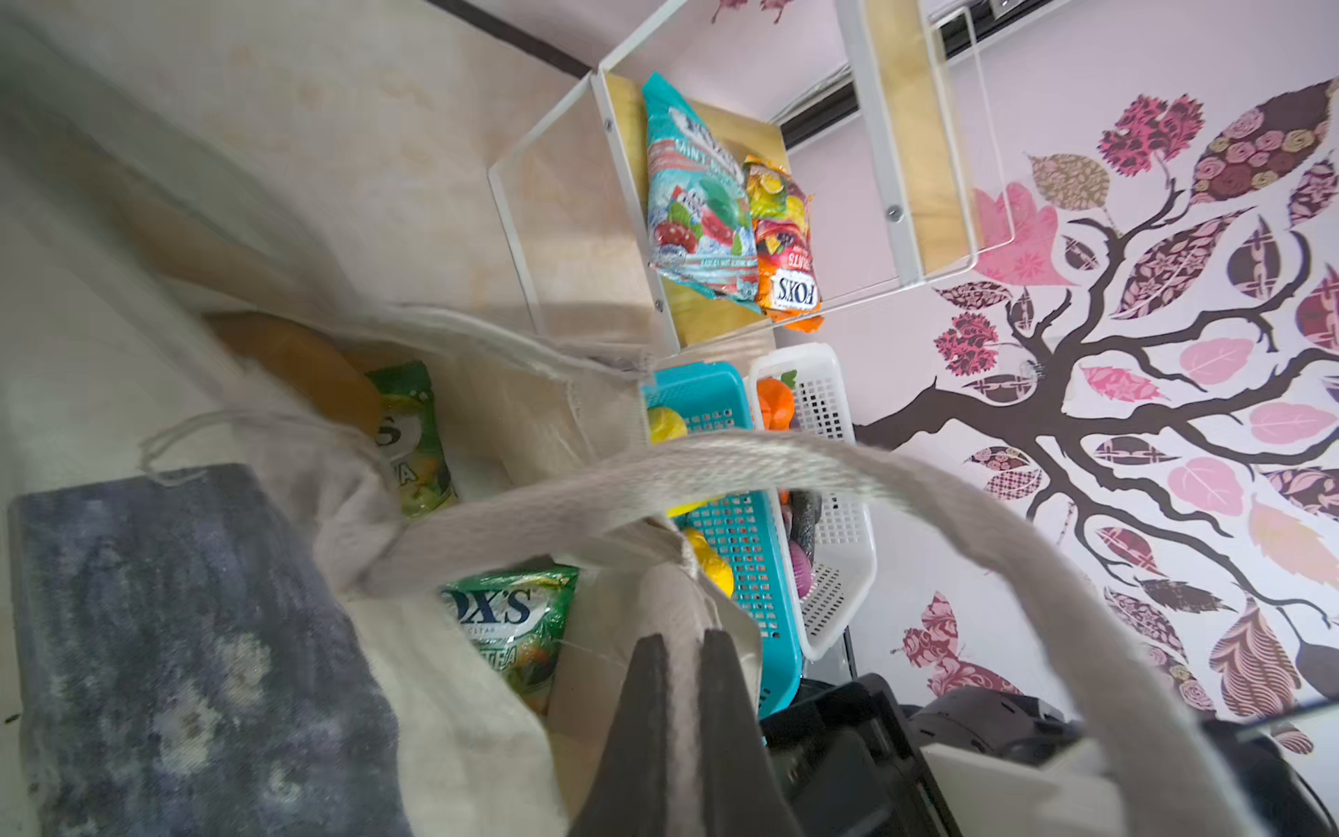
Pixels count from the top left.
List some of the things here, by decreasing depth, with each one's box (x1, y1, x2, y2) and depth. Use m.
white plastic basket: [748, 343, 877, 660]; 0.761 m
orange vegetable: [757, 378, 796, 430]; 0.647 m
purple vegetable: [789, 541, 812, 599]; 0.644 m
blue plastic basket: [645, 363, 803, 718]; 0.547 m
light blue candy bag: [643, 74, 758, 310]; 0.349 m

